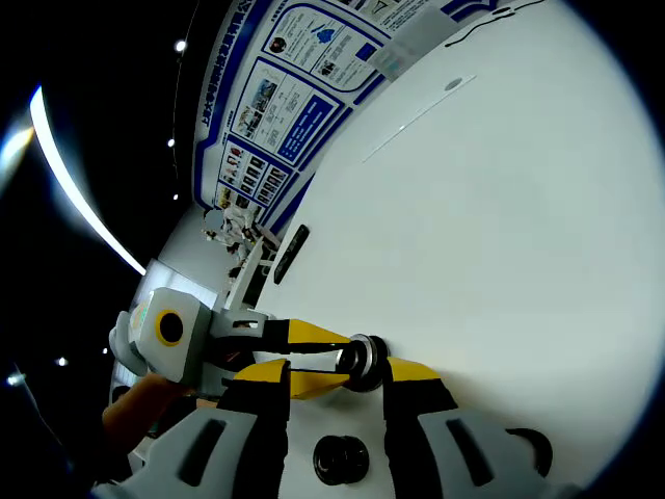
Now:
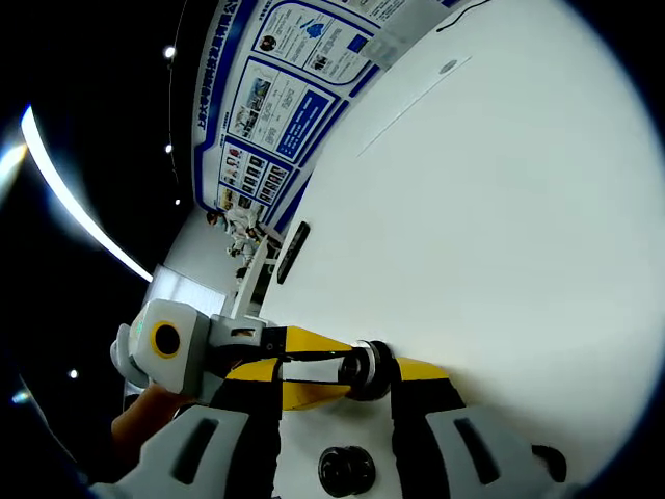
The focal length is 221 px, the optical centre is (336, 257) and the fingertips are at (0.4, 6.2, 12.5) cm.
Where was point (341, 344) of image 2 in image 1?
[340, 337]
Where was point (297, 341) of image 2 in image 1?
[299, 333]
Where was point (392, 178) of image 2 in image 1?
[394, 187]
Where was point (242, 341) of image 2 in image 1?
[244, 333]
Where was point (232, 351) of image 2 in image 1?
[233, 343]
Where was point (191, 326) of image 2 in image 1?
[194, 316]
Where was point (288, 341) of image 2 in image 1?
[290, 333]
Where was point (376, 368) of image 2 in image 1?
[373, 360]
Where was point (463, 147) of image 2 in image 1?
[464, 162]
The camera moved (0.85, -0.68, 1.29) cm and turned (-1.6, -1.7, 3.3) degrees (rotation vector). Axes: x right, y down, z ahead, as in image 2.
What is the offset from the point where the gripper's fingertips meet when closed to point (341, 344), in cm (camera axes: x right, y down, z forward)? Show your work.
Same point in image 1: (340, 337)
Lens distortion: too large to triangulate
Estimated depth ≈ 14.0 cm
Right of the camera ≈ 0.3 cm
Down from the camera ≈ 5.9 cm
Offset = (right, down, depth) − fingertips = (0.3, 5.9, 14.0) − (0.4, 6.2, 12.5) = (-0.1, -0.3, 1.5) cm
If I closed now, would that point be between the fingertips? maybe
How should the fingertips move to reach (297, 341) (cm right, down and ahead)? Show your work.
Same point in image 1: (299, 333)
Lens distortion: too large to triangulate
Estimated depth ≈ 14.5 cm
Right of the camera ≈ -2.7 cm
Down from the camera ≈ 5.9 cm
Offset = (right, down, depth) − fingertips = (-2.7, 5.9, 14.5) − (0.4, 6.2, 12.5) = (-3.1, -0.3, 2.0) cm
If I closed now, would that point be between the fingertips? no
